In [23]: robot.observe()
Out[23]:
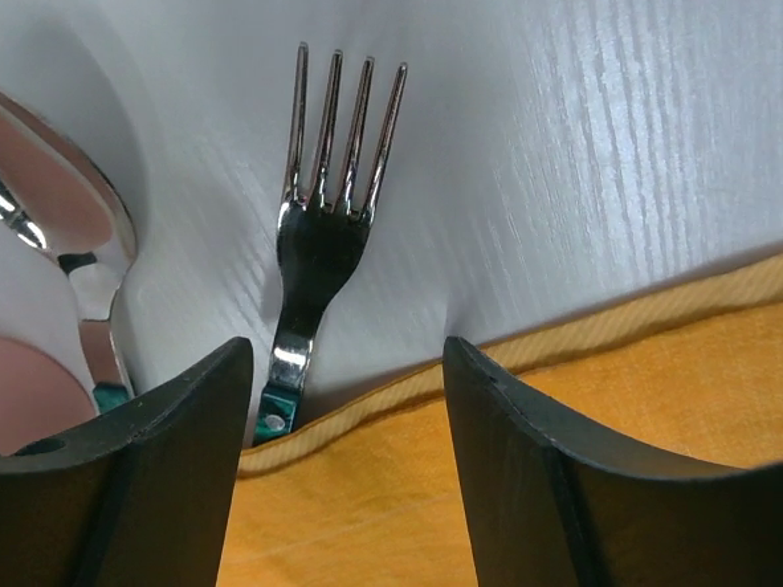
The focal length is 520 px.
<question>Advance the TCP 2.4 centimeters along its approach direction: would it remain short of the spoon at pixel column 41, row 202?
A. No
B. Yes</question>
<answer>A</answer>
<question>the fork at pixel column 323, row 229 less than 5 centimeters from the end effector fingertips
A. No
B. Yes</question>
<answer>B</answer>
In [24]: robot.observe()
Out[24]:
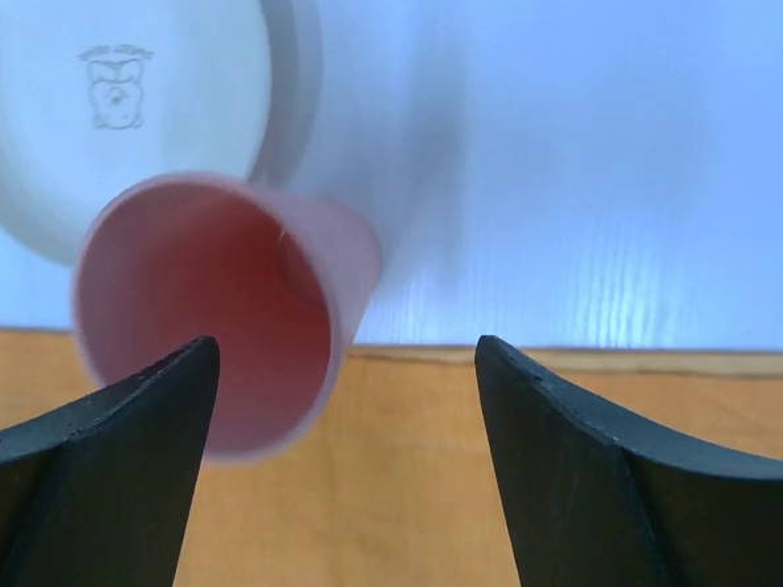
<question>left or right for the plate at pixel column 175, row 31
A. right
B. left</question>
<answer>B</answer>
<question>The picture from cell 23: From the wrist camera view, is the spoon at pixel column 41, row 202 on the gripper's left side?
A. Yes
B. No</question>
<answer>A</answer>
